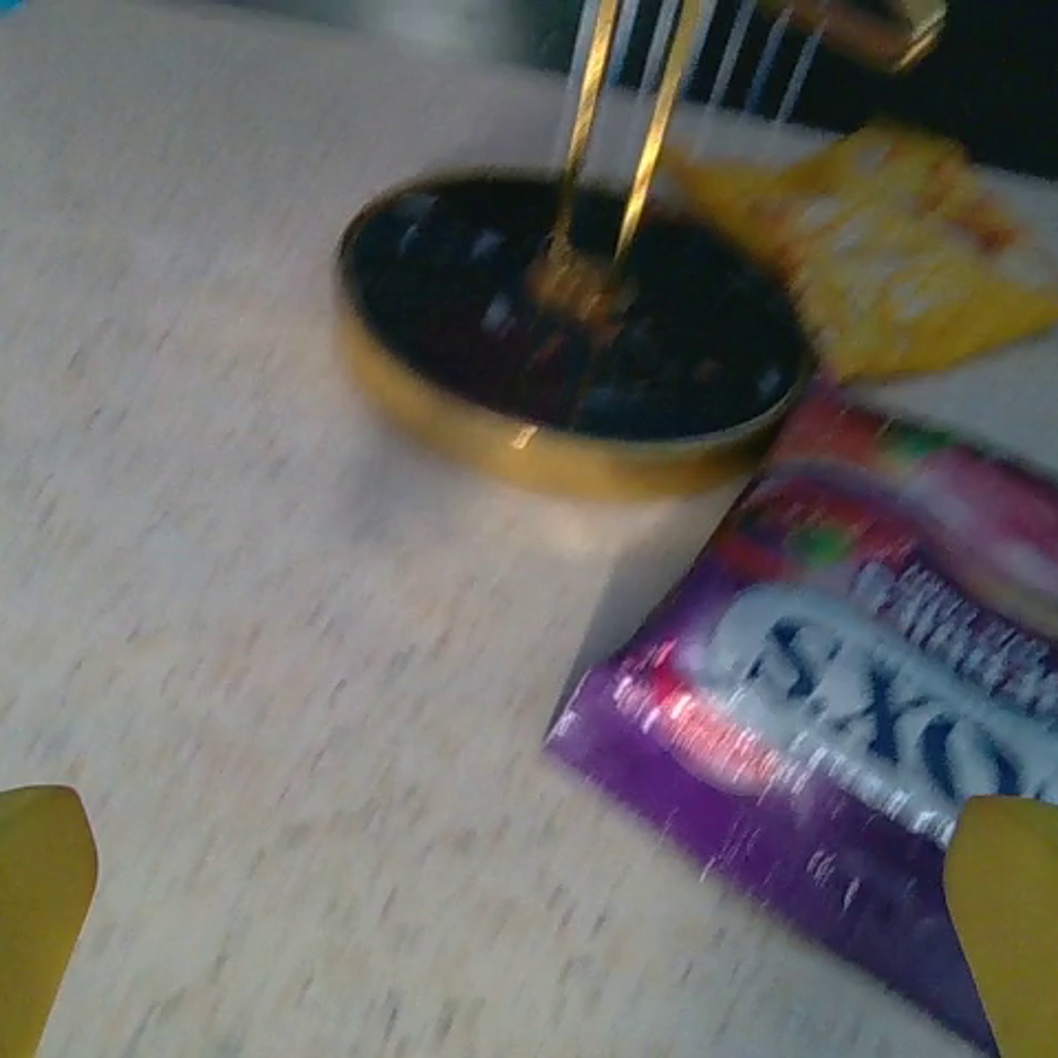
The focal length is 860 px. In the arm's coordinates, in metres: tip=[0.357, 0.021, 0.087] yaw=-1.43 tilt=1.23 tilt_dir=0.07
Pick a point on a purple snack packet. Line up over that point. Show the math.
Purple snack packet: pixel (902, 684)
Going straight down, the gripper lands at: (434, 1025)
Error right in the picture ≈ 0.090 m
Error up in the picture ≈ 0.061 m
Picture right, in the arm's axes = (cos(yaw), sin(yaw)) = (cos(-1.43), sin(-1.43)) = (0.140, -0.990)
Picture up, in the arm's axes = (-sin(yaw), cos(yaw)) = (0.990, 0.140)
Move = error right × picture right + error up × picture up = 0.090 × (0.140, -0.990) + 0.061 × (0.990, 0.140) = (0.073, -0.081) m
Goal = tip + move = (0.357, 0.021) + (0.073, -0.081) = (0.430, -0.060) m
Length of the move = √(0.073² + (-0.081)²) = 0.109 m
Lined up already (within 0.02 m)? 0.109 ≥ 0.02, so no
